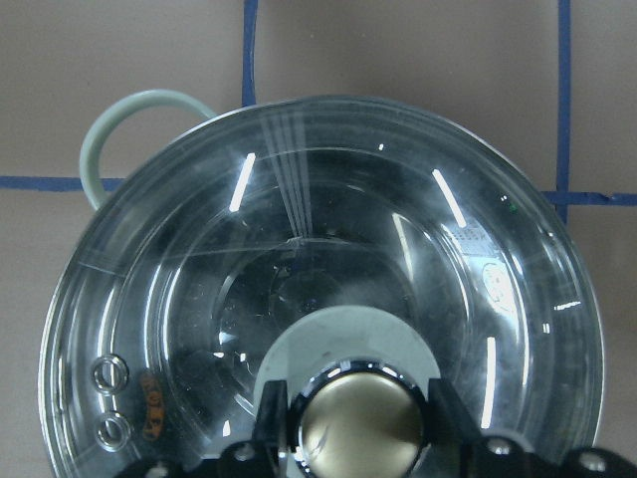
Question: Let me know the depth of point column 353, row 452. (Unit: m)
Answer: 0.141 m

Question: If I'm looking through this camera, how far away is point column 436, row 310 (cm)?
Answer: 23.6 cm

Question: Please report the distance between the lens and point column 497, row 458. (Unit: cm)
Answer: 11.3 cm

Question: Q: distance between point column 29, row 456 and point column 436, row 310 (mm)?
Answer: 300 mm

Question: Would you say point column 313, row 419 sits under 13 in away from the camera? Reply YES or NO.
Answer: YES

